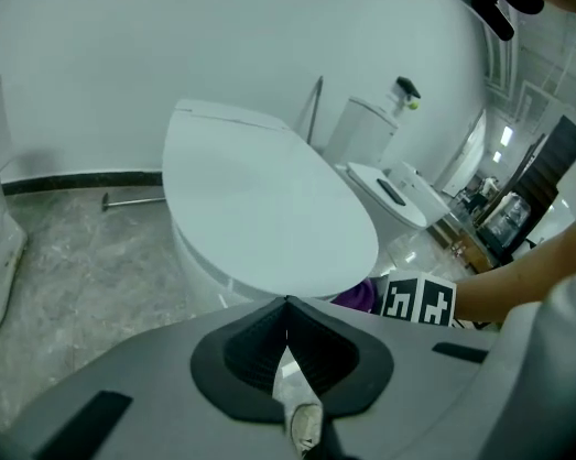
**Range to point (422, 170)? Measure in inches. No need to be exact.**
Seen from the camera, point (422, 170) lies at a depth of 82 inches.

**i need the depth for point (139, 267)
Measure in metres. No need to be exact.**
Point (139, 267) is at a depth of 0.49 metres.

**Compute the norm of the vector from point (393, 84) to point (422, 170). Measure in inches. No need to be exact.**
The distance from point (393, 84) to point (422, 170) is 70 inches.

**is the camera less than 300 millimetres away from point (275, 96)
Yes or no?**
No.

